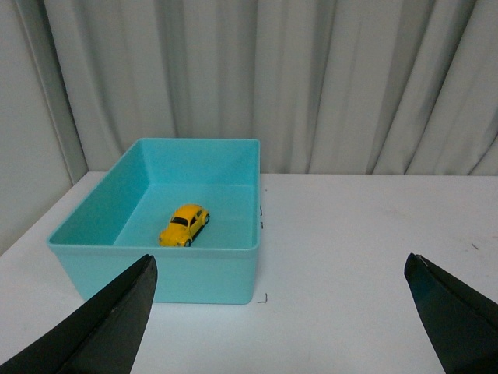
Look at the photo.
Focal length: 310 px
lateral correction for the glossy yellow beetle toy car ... Left.
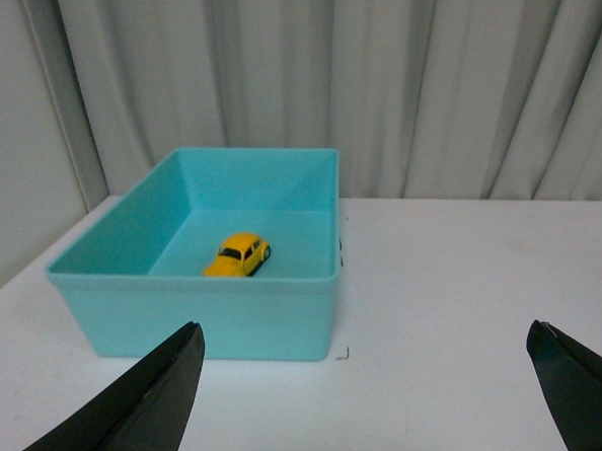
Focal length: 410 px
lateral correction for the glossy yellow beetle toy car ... Left.
